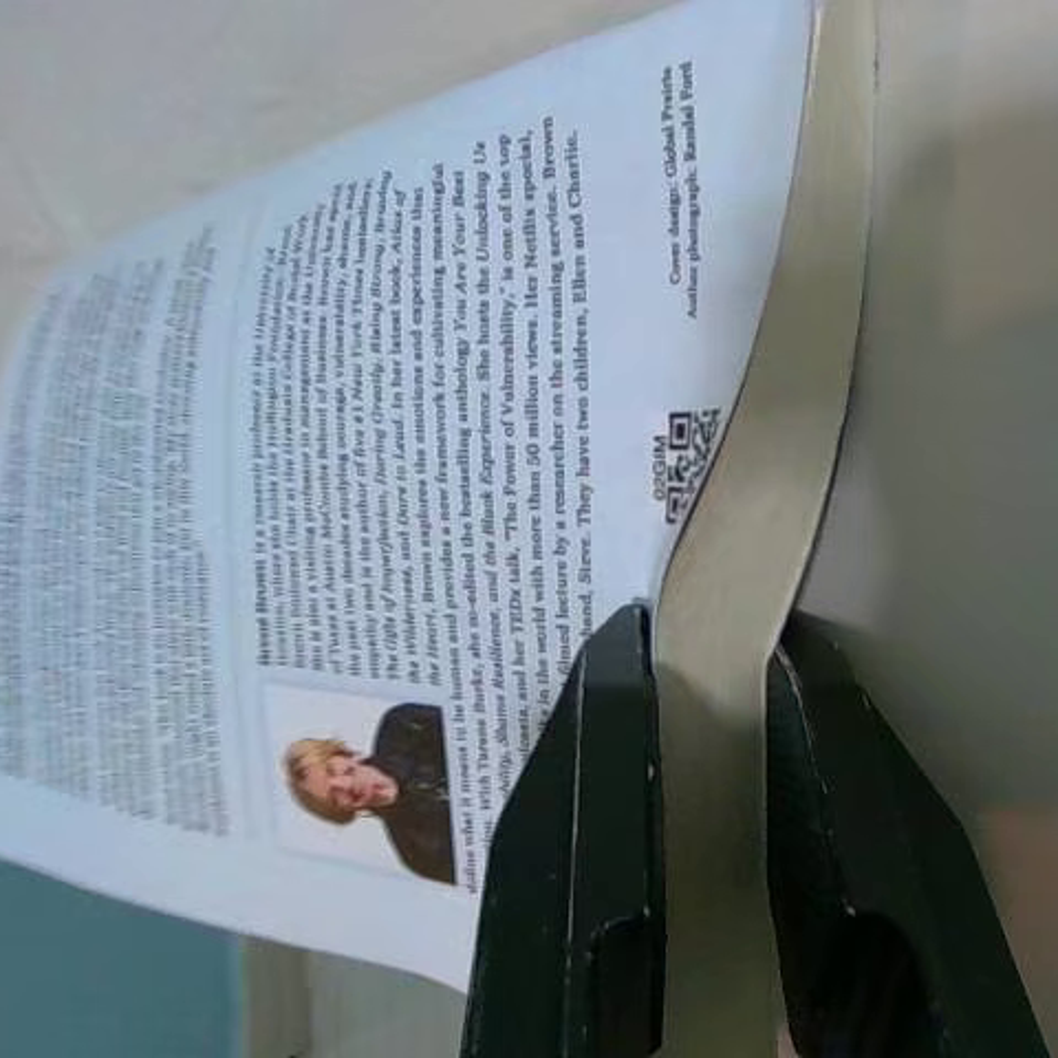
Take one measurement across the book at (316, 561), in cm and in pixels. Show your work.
Actual span ≈ 13.4 cm
Edges: (209, 925), (456, 90)
Span in the image = √((456 - 209)² + (925 - 90)²) = 871 px
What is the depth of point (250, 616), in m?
0.130
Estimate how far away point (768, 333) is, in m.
0.093
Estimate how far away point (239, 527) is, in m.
0.129
